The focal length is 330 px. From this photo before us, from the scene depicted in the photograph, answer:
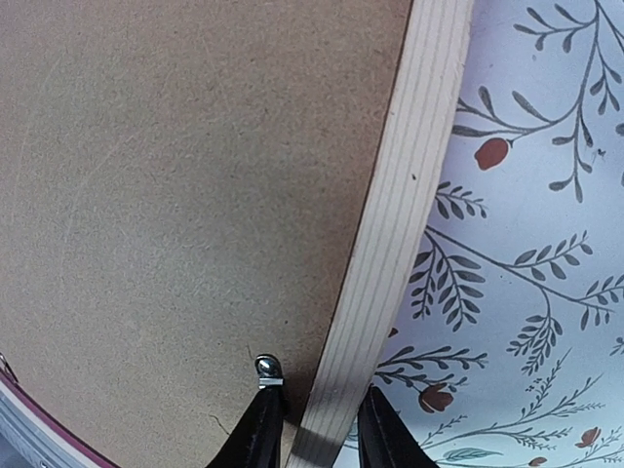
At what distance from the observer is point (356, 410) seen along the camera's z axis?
0.08 meters

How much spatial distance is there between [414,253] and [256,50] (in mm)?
69

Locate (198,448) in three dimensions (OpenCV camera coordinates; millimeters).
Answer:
(-48, 90, 113)

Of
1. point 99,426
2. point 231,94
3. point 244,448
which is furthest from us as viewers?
point 99,426

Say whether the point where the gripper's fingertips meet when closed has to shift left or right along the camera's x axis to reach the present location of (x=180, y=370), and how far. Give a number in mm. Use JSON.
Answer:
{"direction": "left", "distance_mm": 49}

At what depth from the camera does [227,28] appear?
84 mm

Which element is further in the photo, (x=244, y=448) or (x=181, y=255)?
(x=181, y=255)

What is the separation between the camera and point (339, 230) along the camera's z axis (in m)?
0.09

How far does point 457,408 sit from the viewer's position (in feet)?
0.32

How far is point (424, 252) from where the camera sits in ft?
0.29

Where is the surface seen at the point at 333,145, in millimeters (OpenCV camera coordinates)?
(5, -23, 85)

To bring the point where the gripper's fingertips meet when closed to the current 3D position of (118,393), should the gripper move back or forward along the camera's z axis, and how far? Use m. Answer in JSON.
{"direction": "forward", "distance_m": 0.023}

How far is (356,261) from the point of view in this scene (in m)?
0.08

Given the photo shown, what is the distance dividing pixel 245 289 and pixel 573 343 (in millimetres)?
111

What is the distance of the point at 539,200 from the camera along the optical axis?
0.08 meters

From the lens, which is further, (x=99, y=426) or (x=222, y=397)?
(x=99, y=426)

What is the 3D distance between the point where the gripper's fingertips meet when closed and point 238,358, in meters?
0.03

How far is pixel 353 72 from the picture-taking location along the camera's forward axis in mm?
80

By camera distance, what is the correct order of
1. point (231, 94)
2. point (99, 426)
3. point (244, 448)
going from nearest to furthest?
point (244, 448), point (231, 94), point (99, 426)

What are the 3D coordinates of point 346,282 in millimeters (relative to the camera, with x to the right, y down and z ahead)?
(8, 12, 77)

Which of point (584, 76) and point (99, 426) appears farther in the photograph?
point (99, 426)

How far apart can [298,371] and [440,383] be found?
0.05m

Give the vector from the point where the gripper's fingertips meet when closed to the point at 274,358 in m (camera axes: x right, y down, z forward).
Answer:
(-0.014, -0.013, 0.004)

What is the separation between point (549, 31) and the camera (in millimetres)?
70

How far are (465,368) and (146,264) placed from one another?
4.32 inches

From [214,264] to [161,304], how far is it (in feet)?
0.09

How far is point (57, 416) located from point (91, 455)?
0.03 metres
